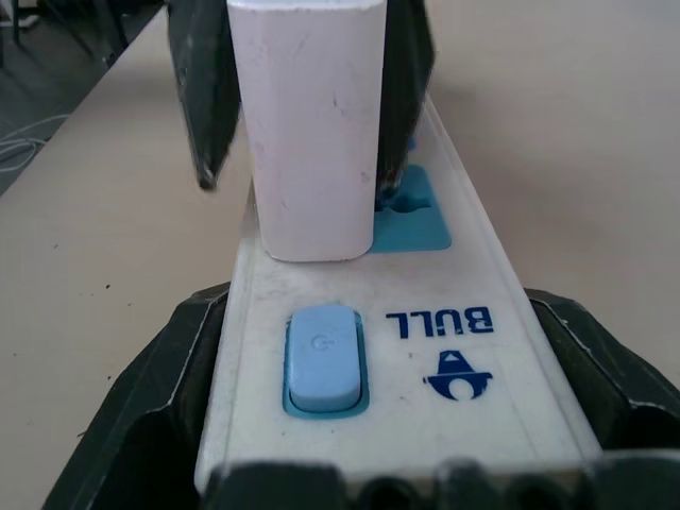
Question: Is the power strip at 457,281 less than 180 millimeters out from the lens?
Answer: Yes.

Question: Find the depth of the point at 251,51. Tell me briefly.
Answer: The camera is 64 millimeters from the point at 251,51.

Question: For this image, determine the depth of the point at 381,162. Tell me briefly.
Answer: 83 millimeters or so.

